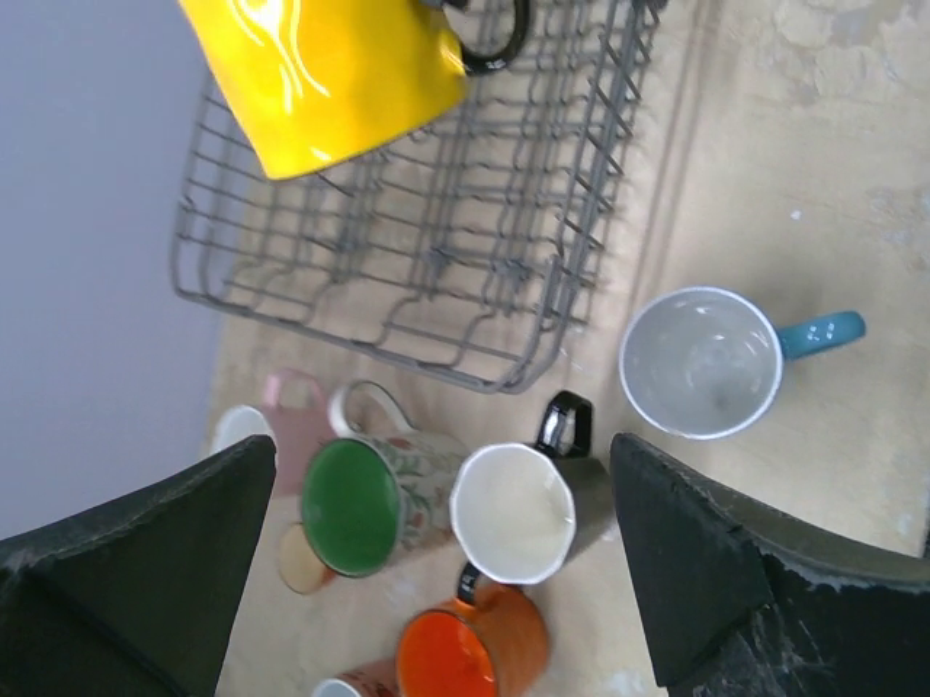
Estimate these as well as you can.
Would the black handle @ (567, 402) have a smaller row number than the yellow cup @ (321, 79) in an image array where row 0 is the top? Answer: No.
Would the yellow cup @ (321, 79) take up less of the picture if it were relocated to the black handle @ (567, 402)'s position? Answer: Yes.
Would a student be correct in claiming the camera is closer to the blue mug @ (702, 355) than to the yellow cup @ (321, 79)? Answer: No.
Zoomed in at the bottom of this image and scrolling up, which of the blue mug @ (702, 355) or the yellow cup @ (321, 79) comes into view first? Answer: The blue mug.
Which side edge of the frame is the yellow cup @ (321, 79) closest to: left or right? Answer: Left.
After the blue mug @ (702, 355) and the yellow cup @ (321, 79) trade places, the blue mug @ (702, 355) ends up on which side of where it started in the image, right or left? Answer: Left.
